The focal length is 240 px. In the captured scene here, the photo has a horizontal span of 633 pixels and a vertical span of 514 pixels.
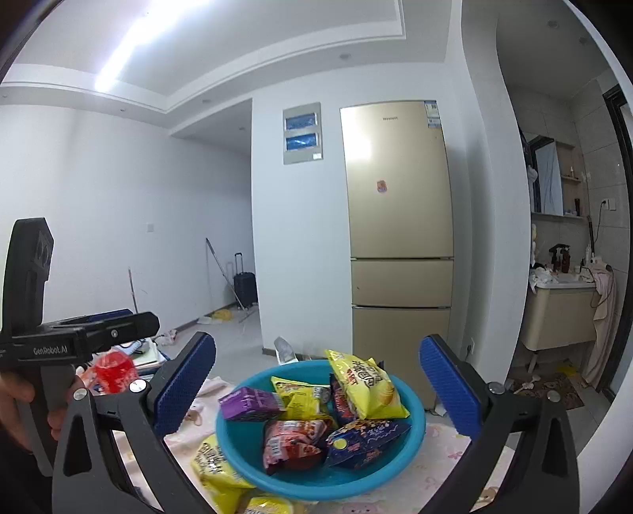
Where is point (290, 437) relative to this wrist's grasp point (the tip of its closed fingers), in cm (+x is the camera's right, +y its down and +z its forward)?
(-4.0, 22.5, 16.8)

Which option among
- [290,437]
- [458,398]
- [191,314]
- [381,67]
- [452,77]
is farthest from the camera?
[191,314]

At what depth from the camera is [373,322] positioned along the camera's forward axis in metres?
1.227

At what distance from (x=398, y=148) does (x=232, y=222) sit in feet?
9.574

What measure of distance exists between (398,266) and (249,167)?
3.386 m

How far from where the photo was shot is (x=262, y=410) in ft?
1.102

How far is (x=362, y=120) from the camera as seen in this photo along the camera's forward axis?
3.552 feet

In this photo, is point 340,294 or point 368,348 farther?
point 340,294

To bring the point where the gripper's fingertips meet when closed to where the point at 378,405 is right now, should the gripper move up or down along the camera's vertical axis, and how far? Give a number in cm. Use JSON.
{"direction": "down", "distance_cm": 17.7}

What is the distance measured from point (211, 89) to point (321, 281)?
1.989 m

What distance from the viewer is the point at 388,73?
4.581ft

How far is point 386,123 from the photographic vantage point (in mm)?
1043

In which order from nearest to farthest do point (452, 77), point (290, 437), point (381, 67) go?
1. point (290, 437)
2. point (452, 77)
3. point (381, 67)

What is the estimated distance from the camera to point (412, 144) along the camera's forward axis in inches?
40.12

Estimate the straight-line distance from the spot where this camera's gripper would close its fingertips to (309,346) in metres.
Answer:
1.973

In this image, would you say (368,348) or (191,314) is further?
(191,314)

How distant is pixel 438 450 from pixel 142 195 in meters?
2.915

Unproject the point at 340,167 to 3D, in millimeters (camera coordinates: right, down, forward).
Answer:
(173, -699, 1669)

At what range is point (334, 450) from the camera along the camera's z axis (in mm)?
272

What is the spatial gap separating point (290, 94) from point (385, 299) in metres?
1.776

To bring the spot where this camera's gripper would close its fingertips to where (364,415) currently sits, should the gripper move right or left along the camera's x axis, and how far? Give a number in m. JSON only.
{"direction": "right", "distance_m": 0.064}

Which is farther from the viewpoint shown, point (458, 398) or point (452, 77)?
point (452, 77)

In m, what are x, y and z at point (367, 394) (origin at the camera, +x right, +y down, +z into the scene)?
(0.073, 0.185, 0.305)

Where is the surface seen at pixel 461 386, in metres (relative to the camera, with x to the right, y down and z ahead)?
(0.052, 0.044, 0.067)

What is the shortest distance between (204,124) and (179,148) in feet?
1.623

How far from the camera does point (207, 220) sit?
3.008 metres

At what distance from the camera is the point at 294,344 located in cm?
203.0
